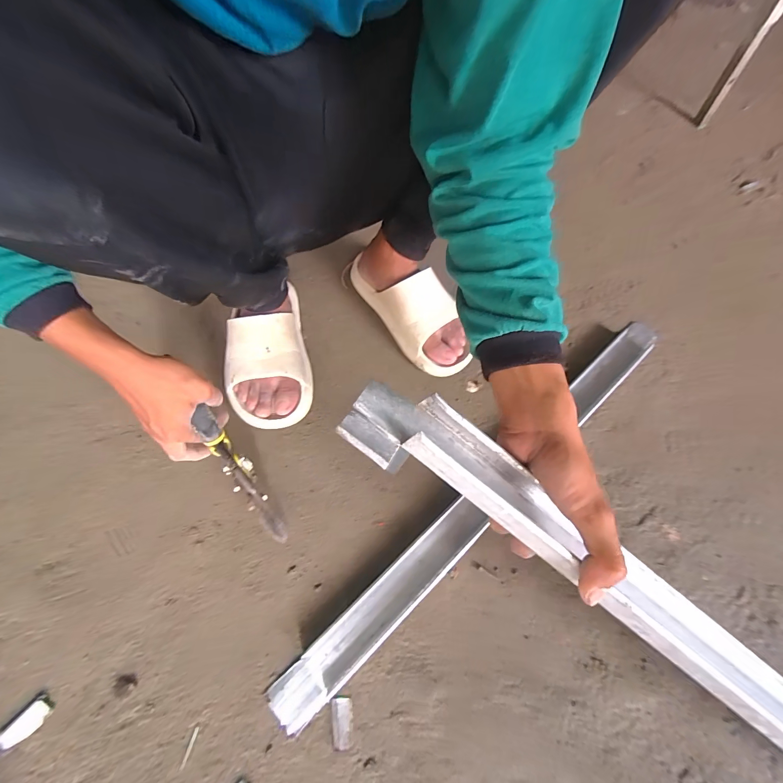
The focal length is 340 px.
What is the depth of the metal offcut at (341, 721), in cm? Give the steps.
Endpoints: (341, 696), (343, 751)
True size ≈ 5.6 cm
Size in pixels = √((343 − 341)² + (751 − 696)²) = 55 px
Distance = focal length × true size / size in pixels = 340 × 5.6 / 55 = 34.6 cm
